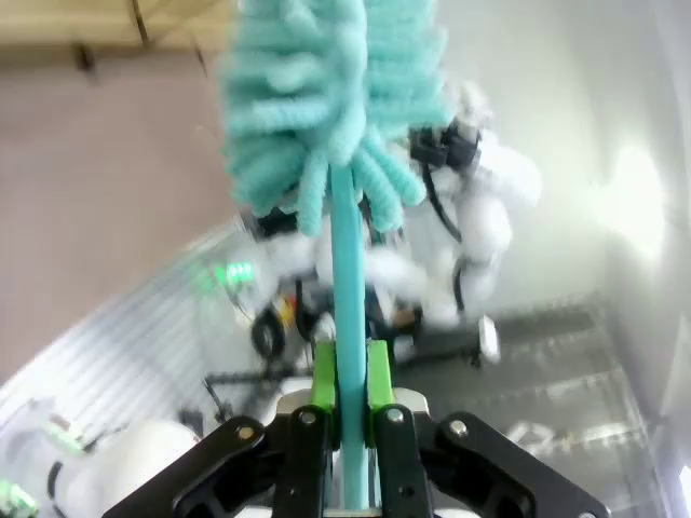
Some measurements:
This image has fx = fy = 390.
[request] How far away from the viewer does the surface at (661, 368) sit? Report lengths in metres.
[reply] 2.04 metres
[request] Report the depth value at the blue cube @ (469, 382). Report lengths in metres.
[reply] blue cube not visible
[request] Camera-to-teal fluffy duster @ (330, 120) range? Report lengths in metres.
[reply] 0.11 metres
